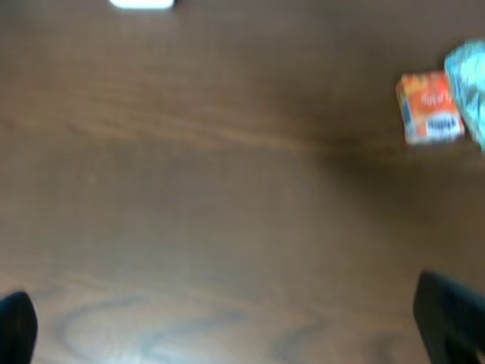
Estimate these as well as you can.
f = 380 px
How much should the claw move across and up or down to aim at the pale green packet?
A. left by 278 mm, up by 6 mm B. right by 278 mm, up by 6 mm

B

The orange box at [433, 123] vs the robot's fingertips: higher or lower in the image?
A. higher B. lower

A

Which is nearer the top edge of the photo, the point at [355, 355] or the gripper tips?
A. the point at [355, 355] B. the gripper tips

B

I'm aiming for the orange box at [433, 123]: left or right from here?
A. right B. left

A

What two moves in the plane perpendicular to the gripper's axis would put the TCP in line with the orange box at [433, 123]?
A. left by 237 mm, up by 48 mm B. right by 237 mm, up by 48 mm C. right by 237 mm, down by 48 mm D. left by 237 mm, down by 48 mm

C

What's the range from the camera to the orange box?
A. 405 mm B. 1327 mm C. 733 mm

A

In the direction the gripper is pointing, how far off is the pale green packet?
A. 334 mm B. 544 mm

A

